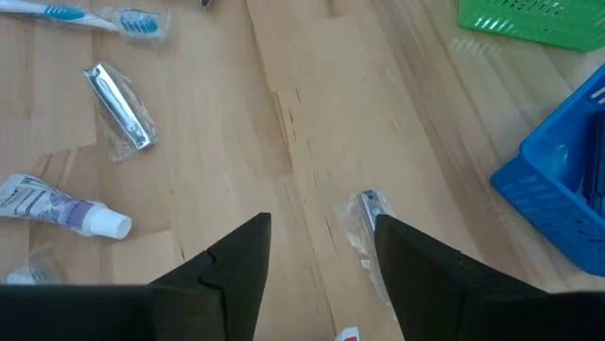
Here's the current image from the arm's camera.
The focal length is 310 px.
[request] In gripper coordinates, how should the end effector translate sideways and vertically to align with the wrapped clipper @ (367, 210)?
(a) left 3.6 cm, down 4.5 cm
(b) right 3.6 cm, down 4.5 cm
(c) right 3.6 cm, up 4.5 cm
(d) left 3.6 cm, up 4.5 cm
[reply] (b) right 3.6 cm, down 4.5 cm
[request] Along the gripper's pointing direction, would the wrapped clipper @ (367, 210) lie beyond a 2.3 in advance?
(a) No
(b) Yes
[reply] (b) Yes
